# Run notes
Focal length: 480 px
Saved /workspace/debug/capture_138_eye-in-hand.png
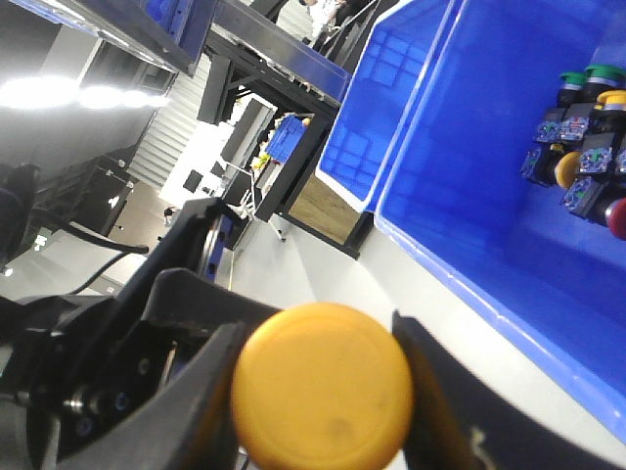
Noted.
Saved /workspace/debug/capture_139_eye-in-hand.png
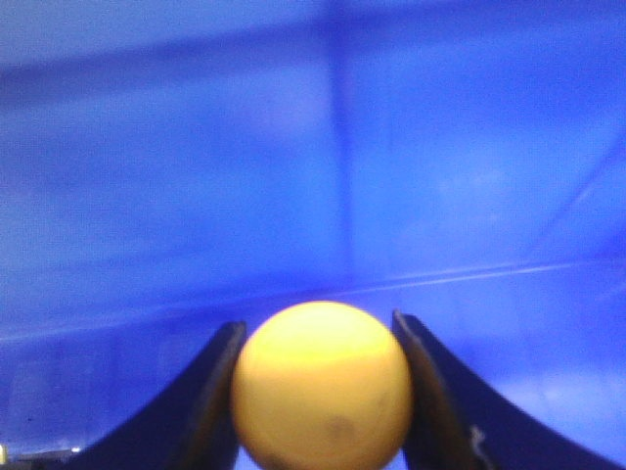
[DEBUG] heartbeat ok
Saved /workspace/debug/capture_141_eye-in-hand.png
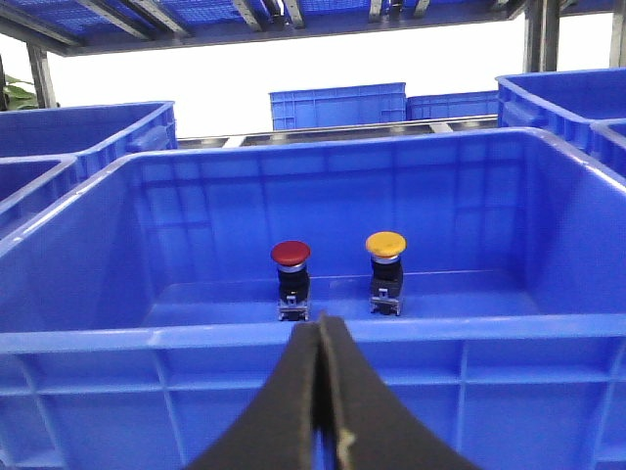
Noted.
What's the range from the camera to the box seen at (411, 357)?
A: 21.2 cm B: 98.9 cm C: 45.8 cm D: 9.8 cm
A
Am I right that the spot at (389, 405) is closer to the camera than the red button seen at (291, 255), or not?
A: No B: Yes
B
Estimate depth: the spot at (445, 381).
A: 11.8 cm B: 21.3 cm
B
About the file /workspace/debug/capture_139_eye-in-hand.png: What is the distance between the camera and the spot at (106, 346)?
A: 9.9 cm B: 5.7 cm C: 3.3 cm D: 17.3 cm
D
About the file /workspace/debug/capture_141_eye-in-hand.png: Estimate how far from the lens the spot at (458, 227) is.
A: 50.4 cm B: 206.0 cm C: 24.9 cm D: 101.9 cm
A
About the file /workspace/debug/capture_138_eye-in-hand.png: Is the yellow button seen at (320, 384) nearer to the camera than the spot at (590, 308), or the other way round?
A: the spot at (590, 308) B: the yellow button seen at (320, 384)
B
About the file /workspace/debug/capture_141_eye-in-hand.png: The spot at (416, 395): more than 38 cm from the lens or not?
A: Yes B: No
B
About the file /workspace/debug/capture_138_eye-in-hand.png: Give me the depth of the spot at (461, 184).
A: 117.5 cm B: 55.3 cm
B
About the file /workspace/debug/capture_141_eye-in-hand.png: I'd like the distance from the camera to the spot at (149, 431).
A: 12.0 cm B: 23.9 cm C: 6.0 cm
B
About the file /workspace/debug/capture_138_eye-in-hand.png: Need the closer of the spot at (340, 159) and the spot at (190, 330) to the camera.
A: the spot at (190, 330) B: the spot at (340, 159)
A
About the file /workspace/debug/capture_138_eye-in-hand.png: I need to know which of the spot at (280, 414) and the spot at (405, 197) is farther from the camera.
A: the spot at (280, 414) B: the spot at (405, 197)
B
